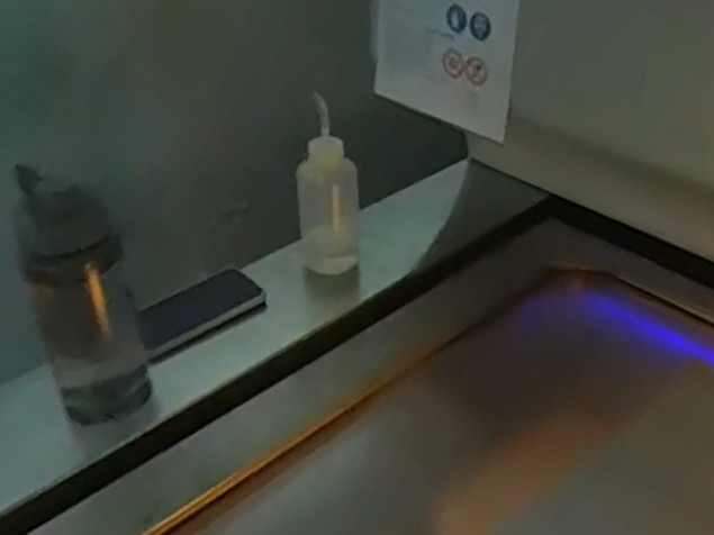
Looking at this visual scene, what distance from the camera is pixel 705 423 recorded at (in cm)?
78.8

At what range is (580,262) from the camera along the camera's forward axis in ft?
3.24

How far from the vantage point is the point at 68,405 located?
76.4 centimetres

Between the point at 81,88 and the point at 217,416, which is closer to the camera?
the point at 217,416

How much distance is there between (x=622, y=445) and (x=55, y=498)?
527mm

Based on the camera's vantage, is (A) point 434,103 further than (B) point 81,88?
No

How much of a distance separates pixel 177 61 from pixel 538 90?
81.6 cm

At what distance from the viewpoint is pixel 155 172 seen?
1.48 metres

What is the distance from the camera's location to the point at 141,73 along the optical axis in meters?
1.35

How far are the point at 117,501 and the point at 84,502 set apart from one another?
0.03 meters

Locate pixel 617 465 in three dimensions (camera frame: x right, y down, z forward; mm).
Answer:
(247, 188, 715)

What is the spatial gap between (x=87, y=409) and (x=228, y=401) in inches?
5.61

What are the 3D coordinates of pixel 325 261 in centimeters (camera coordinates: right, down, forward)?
(-3.8, -0.7, 91.0)

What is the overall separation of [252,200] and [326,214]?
2.547ft

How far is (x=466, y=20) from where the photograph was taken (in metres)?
0.81

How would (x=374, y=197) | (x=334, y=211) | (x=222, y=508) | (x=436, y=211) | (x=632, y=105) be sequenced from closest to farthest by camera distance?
(x=222, y=508)
(x=632, y=105)
(x=334, y=211)
(x=374, y=197)
(x=436, y=211)

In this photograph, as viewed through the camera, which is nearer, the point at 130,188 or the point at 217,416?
the point at 217,416

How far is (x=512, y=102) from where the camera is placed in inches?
32.12

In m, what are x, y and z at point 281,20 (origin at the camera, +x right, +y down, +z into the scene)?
(-0.150, -0.491, 1.505)

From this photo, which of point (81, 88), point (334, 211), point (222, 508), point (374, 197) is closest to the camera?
point (222, 508)

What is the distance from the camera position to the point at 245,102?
151.1cm

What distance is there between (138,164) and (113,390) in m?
0.77

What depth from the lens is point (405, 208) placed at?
3.539ft
